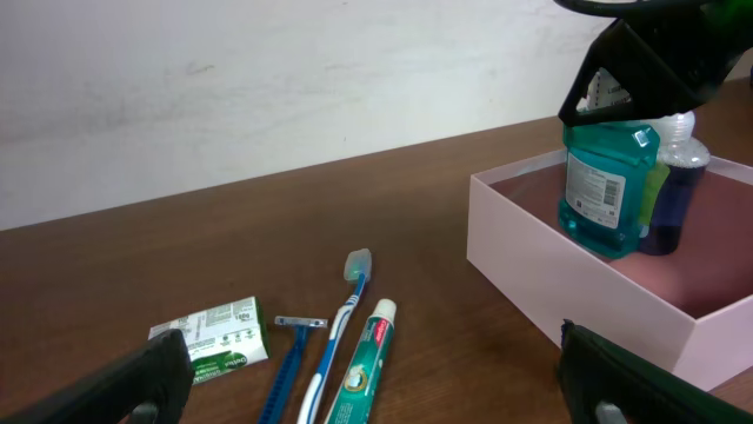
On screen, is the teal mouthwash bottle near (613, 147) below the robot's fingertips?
No.
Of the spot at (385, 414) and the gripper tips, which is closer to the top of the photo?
The gripper tips.
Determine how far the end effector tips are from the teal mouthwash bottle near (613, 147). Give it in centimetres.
Around 30cm.
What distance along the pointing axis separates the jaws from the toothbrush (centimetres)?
Around 25cm.
